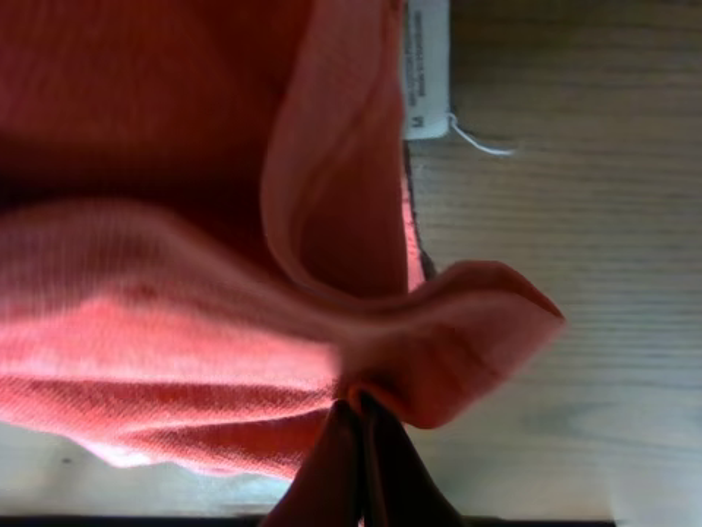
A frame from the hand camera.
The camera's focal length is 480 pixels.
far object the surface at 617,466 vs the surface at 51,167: The surface at 617,466
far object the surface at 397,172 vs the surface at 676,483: The surface at 676,483
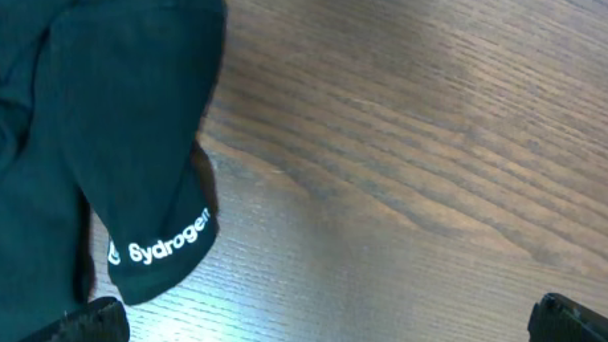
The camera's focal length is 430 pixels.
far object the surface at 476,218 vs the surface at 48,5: The surface at 476,218
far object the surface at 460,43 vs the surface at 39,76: The surface at 460,43
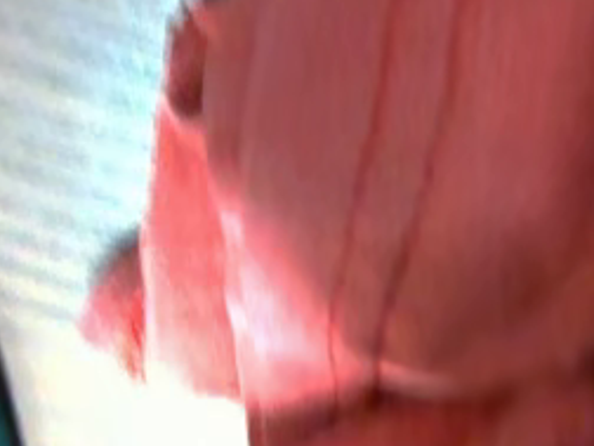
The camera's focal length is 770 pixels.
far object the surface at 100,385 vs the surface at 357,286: The surface at 100,385
